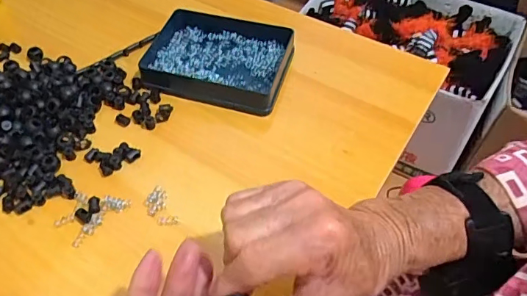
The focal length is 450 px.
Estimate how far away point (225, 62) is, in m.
0.479
